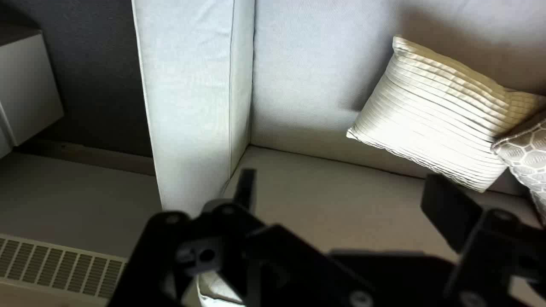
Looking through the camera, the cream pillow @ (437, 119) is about 67 cm away.
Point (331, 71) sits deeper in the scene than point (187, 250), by 67 cm.
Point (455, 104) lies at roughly 65 cm from the camera.
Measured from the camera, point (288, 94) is 84 cm away.
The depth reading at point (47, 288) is 106 cm.
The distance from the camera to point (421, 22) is 68 cm.
